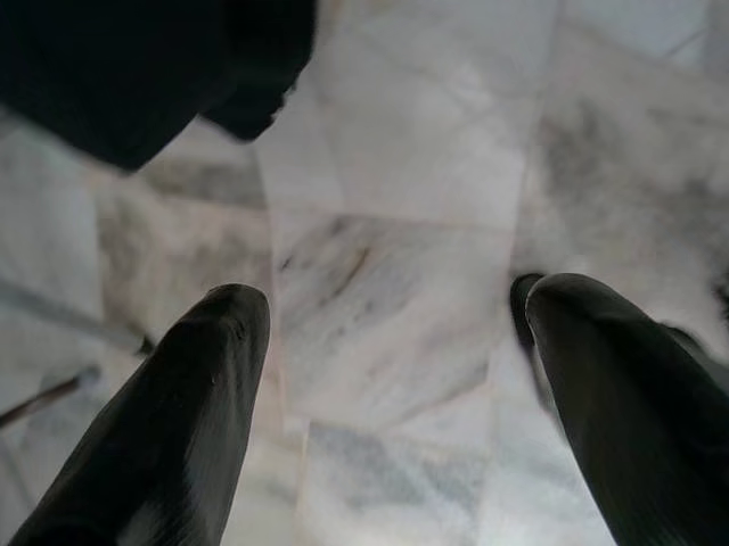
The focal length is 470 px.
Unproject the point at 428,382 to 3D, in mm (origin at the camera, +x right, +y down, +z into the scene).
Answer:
(81, 152, 646)

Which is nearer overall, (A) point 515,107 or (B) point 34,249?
(A) point 515,107

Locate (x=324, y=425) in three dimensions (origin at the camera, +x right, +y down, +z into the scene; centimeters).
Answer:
(-7.0, 22.7, 69.0)

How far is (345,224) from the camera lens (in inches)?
25.55

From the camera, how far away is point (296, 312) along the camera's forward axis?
2.236ft

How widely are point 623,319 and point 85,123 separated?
0.26 metres

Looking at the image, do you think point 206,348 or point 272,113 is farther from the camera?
point 272,113

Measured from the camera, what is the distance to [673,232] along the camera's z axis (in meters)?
0.56

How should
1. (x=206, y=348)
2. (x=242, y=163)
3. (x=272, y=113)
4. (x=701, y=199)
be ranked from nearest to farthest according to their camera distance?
(x=206, y=348), (x=272, y=113), (x=701, y=199), (x=242, y=163)

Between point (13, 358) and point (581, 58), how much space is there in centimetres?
105.0

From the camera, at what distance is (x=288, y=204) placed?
0.67 meters

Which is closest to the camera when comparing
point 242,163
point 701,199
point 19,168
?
point 701,199

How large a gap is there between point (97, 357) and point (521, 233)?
0.74m

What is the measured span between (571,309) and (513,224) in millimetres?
542

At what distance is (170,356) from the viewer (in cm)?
6.8

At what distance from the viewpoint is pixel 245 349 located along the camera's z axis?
0.268ft

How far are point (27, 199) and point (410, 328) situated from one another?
0.74 metres

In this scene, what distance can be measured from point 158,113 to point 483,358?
49.8cm

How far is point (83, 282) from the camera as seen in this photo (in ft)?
2.70

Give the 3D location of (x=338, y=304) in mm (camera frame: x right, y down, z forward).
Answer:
(-46, 43, 665)

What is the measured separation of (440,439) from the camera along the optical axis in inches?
25.65

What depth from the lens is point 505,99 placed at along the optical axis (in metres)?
0.59

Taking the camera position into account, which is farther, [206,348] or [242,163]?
[242,163]
